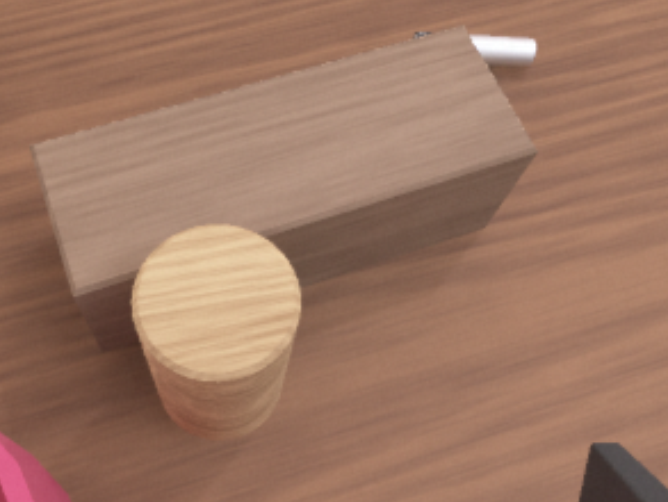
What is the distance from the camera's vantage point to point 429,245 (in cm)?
25.1

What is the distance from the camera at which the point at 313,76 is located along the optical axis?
0.22 metres

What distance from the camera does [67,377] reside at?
0.711 ft

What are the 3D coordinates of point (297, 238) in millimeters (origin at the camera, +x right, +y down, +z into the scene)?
(-10, -3, 203)

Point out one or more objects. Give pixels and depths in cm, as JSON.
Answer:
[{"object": "cylinder", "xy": [217, 327], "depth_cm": 15.9}, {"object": "block", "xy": [290, 169], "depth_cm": 20.2}, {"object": "battery", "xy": [502, 49], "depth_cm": 28.2}]

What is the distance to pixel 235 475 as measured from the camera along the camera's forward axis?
21.1 cm

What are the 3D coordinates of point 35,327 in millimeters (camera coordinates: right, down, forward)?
(-95, 24, 222)

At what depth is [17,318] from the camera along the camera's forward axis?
22.3cm

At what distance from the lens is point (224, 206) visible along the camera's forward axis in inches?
7.65

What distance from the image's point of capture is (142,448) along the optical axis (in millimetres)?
211

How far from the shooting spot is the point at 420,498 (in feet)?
0.71
